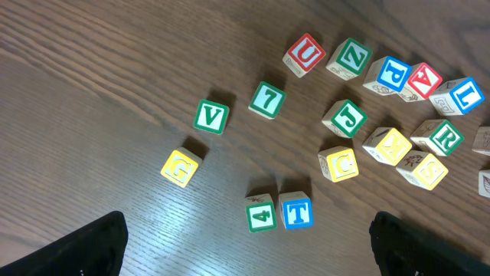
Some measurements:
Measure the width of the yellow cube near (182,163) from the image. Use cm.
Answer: 3.0 cm
